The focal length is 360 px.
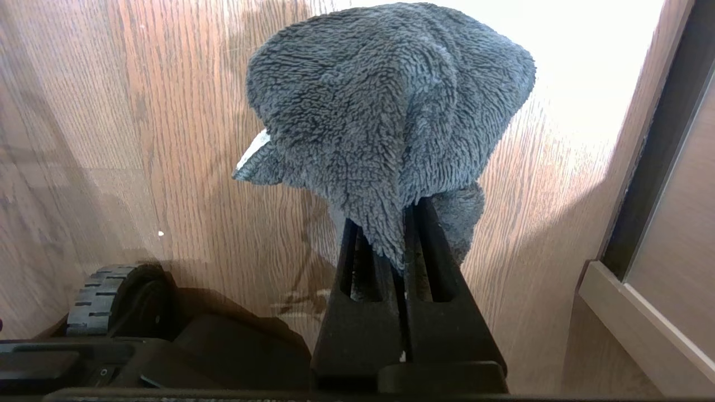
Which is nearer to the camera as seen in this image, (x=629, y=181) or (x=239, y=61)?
(x=239, y=61)

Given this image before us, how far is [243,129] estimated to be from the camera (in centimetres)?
46.1

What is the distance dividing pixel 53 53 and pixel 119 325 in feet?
1.102

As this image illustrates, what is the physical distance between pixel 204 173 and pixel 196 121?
0.231 feet

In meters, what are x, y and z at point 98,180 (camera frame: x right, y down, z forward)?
(-0.358, -0.033, 0.493)

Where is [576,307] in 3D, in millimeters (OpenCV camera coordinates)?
(385, 182, 631)

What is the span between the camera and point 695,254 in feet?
1.521

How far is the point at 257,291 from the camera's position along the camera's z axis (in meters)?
0.572

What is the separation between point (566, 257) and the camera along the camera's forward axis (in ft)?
1.912

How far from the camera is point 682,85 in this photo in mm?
462

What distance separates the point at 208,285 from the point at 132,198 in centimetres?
17.1

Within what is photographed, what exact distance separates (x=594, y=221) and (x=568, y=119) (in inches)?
7.32

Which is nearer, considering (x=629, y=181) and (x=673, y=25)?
(x=673, y=25)

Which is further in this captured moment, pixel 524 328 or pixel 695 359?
pixel 524 328

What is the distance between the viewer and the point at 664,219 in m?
0.500

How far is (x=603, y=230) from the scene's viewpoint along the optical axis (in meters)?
0.573

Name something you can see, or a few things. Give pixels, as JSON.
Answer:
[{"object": "cloth", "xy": [386, 111]}]

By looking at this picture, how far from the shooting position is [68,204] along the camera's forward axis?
1.675 ft
